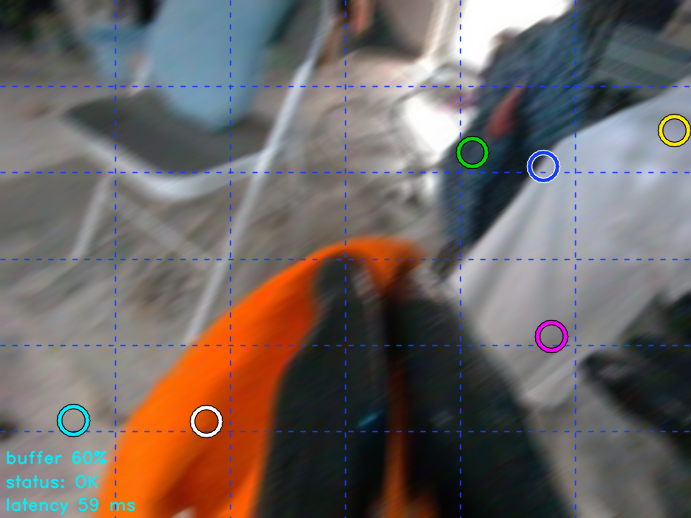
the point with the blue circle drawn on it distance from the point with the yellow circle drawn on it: 15 centimeters.
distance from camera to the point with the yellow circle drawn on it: 53 centimeters.
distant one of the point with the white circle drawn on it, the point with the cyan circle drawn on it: The point with the cyan circle drawn on it.
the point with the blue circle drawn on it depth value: 55 centimeters.
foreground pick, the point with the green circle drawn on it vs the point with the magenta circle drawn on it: The point with the green circle drawn on it.
